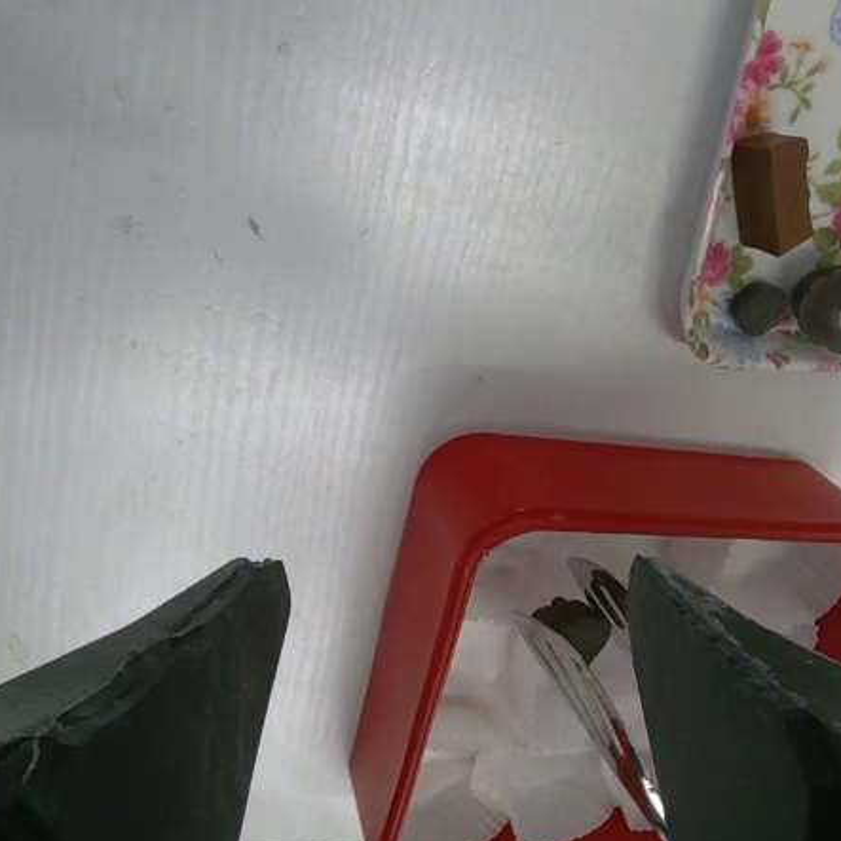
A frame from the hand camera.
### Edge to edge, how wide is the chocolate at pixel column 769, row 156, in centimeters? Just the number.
2.2

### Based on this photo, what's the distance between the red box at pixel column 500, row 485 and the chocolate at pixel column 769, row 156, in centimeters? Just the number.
13.0

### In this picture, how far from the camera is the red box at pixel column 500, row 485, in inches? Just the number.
10.3

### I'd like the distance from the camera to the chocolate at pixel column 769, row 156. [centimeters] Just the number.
24.9

